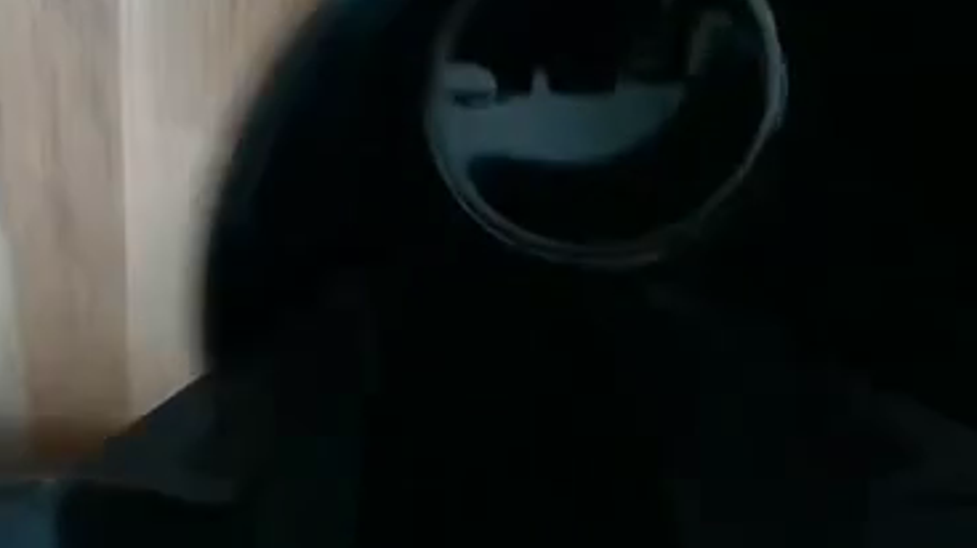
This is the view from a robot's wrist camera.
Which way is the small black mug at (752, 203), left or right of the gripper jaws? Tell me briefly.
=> Right, that's it.
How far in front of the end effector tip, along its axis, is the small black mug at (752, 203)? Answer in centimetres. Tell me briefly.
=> Around 4.7cm forward.
